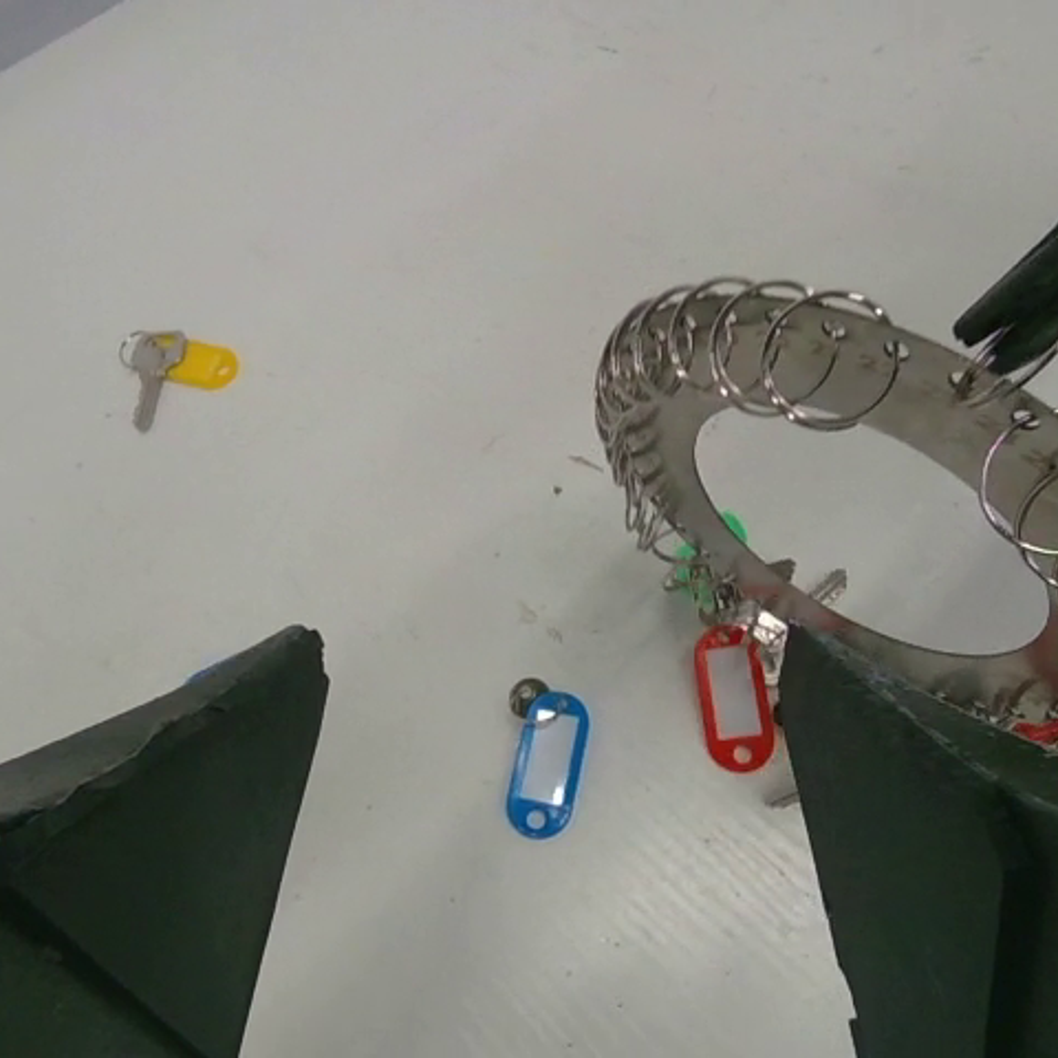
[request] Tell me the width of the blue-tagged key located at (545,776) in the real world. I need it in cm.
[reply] ~2.1 centimetres
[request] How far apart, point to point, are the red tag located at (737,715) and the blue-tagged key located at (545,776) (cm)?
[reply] ~6.8 centimetres
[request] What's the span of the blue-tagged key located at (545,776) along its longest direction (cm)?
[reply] ~4.8 centimetres
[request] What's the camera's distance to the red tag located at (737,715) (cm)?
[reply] ~29.2 centimetres
